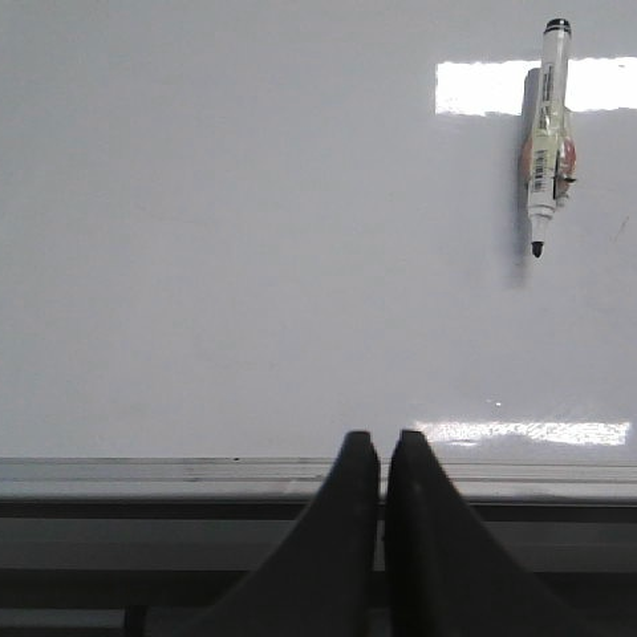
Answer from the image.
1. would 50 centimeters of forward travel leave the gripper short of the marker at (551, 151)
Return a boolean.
false
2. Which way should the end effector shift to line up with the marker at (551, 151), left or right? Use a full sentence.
Horizontally, the marker at (551, 151) is offset from the gripper to the right.
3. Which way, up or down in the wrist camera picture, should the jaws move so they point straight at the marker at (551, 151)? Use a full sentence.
To be aimed dead at the marker at (551, 151), I should move in my camera view up.
